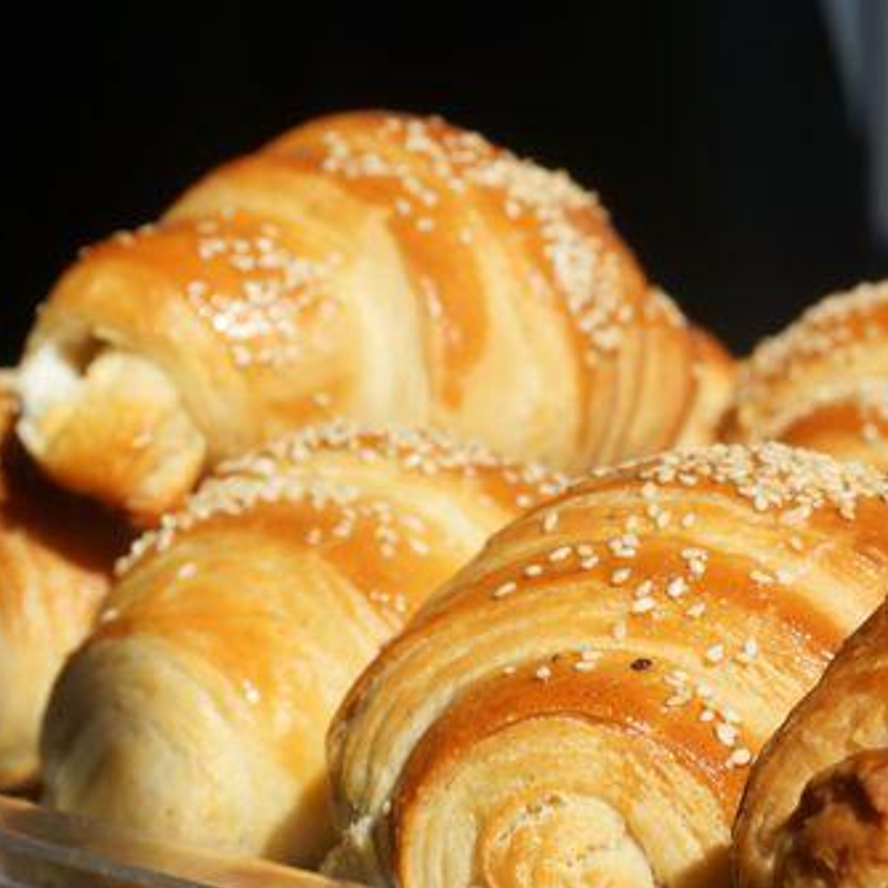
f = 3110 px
The estimated depth of the croissant at x=360, y=315 from the camera is 0.554 m.
The segment joining the spot at pixel x=38, y=868 and the croissant at x=360, y=315 has a length of 0.154 m.
Along the camera's viewing axis, the spot at pixel x=38, y=868 is 0.429 m out.
Of the spot at pixel x=174, y=652 and the spot at pixel x=259, y=195, the shallower in depth is the spot at pixel x=174, y=652.
The spot at pixel x=498, y=352 lies at a distance from the spot at pixel x=174, y=652 of about 0.114 m.
From where the picture was taken, the spot at pixel x=498, y=352 is about 0.562 m away.
